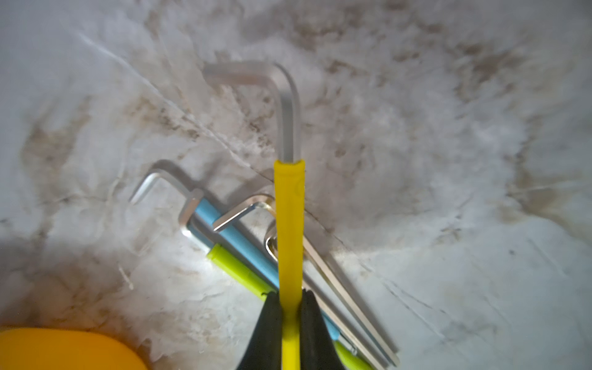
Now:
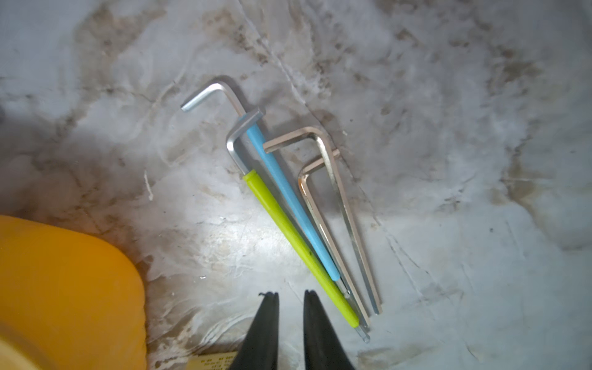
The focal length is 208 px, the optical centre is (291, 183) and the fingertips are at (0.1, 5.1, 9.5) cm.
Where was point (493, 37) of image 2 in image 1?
[447, 37]
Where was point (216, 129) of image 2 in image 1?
[170, 212]
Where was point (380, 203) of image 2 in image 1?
[363, 249]
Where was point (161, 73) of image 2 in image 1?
[104, 173]
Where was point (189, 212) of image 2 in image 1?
[170, 294]
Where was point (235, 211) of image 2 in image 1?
[212, 284]
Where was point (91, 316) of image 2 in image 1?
out of view
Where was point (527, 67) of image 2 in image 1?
[504, 58]
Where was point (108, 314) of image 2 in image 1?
out of view
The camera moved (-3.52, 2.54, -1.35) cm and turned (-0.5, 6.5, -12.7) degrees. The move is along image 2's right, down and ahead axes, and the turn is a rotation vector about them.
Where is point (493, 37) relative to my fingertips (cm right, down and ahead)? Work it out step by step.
Same point in image 1: (447, 37)
Lens distortion: small
Corrected for the turn = (447, 37) rotated by (0.5, -6.5, 12.7) degrees = (439, 79)
Parallax in x = 439 - 493 = -54 px
Pixels from centre = 439 - 291 = 148 px
Depth = (focal length × move right - pixels from centre × move ahead) / parallax = (208 × (-3.52) - 148 × (-1.35)) / (-54) = (-732.16 - (-199.8)) / (-54) = -532.36 / (-54) = 9.9 cm
Right of the camera ≈ 9.6 cm
Down from the camera ≈ -6.5 cm
From the fingertips = (right, down, depth) - fingertips = (9.6, -6.5, 9.9) - (0.1, 5.1, 9.5) = (9.5, -11.6, 0.4) cm
Between the fingers? no
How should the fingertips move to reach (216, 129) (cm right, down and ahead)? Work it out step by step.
Same point in image 1: (170, 212)
Lens distortion: small
Corrected for the turn = (170, 212) rotated by (0.5, -6.5, 12.7) degrees = (133, 180)
Parallax in x = 133 - 216 = -83 px
Pixels from centre = 133 - 291 = -158 px
Depth = (focal length × move right - pixels from centre × move ahead) / parallax = (208 × (-3.52) - (-158) × (-1.35)) / (-83) = (-732.16 - 213.3) / (-83) = -945.46 / (-83) = 11.4 cm
Right of the camera ≈ -4.1 cm
Down from the camera ≈ -2.8 cm
From the fingertips = (right, down, depth) - fingertips = (-4.1, -2.8, 11.4) - (0.1, 5.1, 9.5) = (-4.2, -7.9, 1.9) cm
Between the fingers? no
